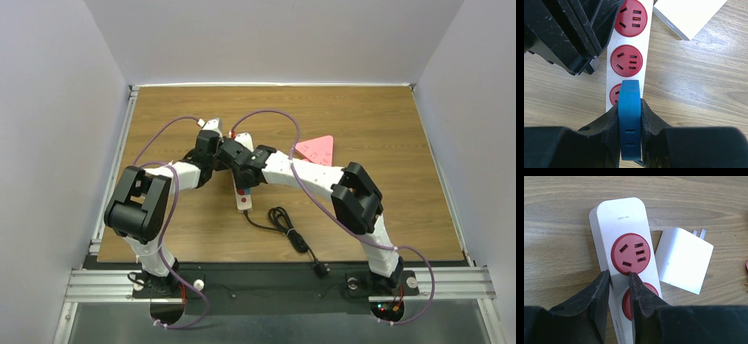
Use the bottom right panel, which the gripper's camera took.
Measure how much further back point (644, 194) is relative to point (550, 304).
Answer:
Around 33 mm
Could you check which is nearer to the camera, point (667, 274) or point (597, 301)?
Answer:
Point (597, 301)
Is distance camera to the white adapter block seen at (683, 259) smaller than 300 mm?
Answer:
Yes
I want to know how far the white adapter block seen at (683, 259) is from point (693, 262).
Answer:
Around 14 mm
Pick the nearer of point (693, 262) and point (536, 200).
Answer:
Point (536, 200)
Estimate the distance from the camera to point (619, 276).
Answer:
Around 145 mm
